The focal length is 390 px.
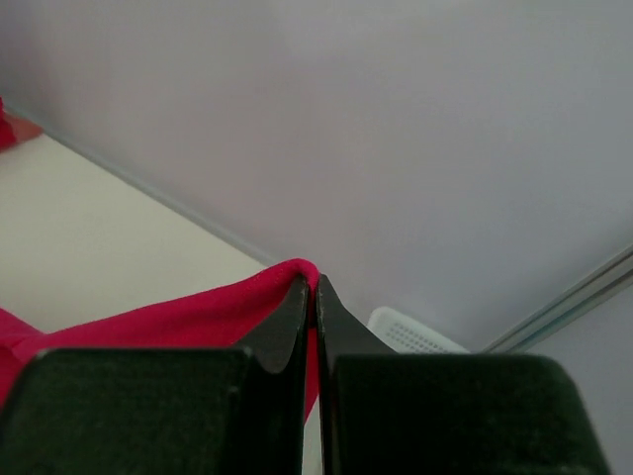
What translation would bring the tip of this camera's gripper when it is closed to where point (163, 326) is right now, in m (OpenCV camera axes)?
(-0.064, 0.020, 0.017)

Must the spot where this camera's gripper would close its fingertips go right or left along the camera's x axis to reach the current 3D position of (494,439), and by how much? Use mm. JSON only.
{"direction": "right", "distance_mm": 16}

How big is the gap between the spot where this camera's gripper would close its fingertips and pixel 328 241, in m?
0.584

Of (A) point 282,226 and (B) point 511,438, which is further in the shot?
(A) point 282,226

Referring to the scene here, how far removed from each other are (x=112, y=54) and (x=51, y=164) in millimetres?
261

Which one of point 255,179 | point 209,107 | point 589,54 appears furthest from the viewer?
point 255,179

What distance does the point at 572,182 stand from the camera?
0.517 m

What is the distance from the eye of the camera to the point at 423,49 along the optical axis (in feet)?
1.606

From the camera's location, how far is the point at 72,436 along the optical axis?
30 mm

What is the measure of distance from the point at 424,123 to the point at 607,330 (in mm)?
385

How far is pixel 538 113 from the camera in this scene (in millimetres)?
484

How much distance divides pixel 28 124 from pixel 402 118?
2.447 ft

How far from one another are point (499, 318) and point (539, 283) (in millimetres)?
104

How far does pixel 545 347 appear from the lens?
627 mm

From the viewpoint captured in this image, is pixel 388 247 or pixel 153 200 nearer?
pixel 388 247

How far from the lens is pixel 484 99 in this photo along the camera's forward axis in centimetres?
49.8

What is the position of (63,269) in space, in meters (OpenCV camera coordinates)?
(-0.416, 0.053, 0.629)

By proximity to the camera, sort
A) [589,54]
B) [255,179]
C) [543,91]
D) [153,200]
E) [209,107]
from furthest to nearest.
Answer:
[153,200] → [255,179] → [209,107] → [543,91] → [589,54]

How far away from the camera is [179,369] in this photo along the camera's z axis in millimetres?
33

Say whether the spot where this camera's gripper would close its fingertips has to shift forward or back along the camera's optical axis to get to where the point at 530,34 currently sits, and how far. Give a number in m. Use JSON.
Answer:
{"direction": "forward", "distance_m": 0.291}

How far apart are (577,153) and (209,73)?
21.48 inches

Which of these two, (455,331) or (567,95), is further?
(455,331)

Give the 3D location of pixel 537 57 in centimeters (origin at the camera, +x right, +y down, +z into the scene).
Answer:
(25.9, -21.1, 45.1)

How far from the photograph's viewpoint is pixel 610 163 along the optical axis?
0.487m

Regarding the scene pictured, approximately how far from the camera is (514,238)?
594 mm

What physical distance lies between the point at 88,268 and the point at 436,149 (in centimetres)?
59.1

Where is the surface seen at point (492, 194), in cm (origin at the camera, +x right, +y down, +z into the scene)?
(25.6, -6.3, 56.6)
